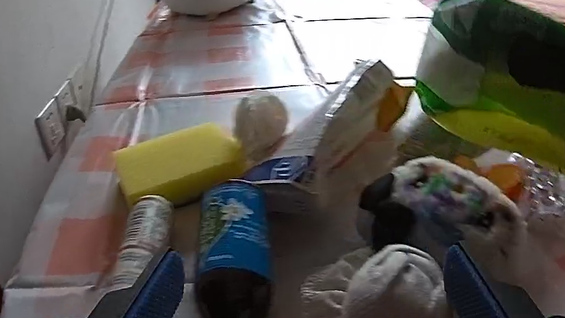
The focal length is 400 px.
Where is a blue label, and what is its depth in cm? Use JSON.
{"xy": [233, 229], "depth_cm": 20.2}
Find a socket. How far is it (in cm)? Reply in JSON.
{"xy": [48, 121], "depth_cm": 63.3}
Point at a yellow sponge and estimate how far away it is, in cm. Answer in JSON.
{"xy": [178, 165], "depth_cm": 27.0}
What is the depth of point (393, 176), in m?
0.244
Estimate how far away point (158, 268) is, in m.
0.101
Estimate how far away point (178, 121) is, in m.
0.376
